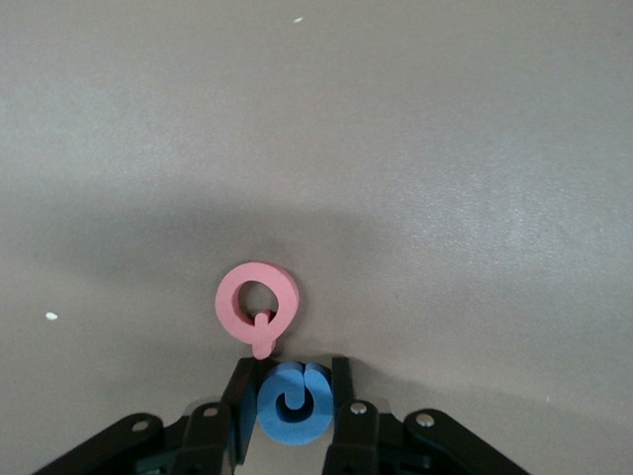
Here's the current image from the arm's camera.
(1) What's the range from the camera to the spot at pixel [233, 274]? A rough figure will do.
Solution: I'd estimate 0.15 m.
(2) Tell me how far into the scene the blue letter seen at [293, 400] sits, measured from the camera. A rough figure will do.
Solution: 0.14 m or so.
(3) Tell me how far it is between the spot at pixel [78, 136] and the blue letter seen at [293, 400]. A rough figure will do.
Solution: ~0.14 m
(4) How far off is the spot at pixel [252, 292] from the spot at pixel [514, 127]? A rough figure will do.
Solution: Roughly 0.12 m.
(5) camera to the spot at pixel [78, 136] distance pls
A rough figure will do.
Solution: Around 0.16 m.
